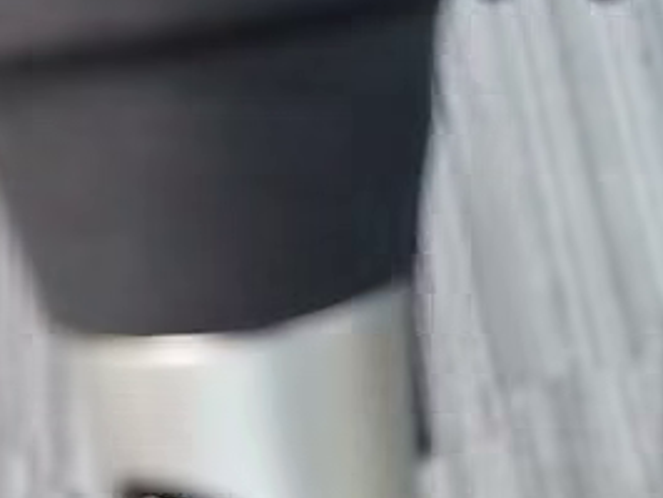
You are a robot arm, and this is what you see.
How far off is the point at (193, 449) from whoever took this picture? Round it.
7 centimeters
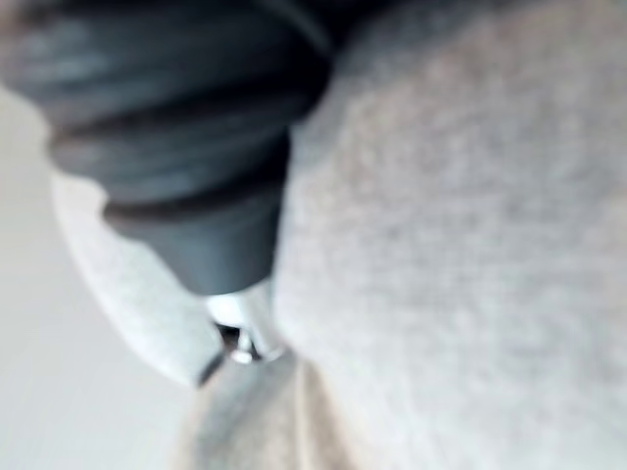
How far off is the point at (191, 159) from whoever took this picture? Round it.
5 centimeters
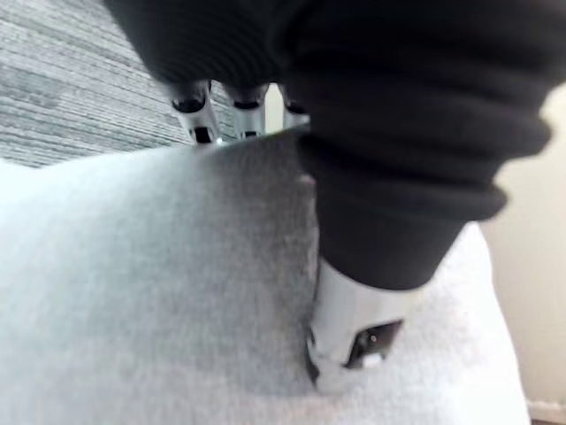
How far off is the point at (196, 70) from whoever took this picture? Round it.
8 centimeters
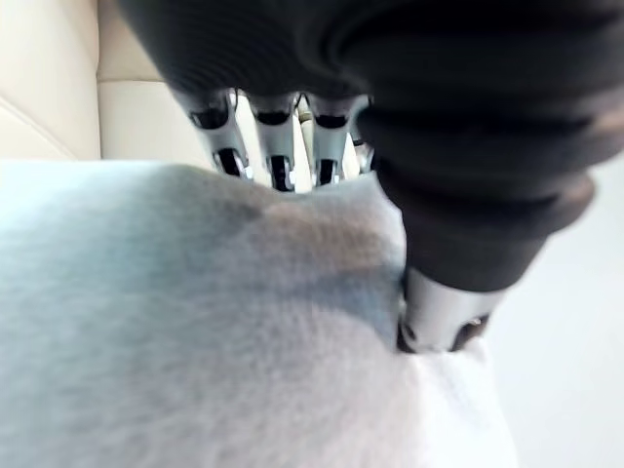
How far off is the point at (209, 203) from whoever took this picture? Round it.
8 centimeters
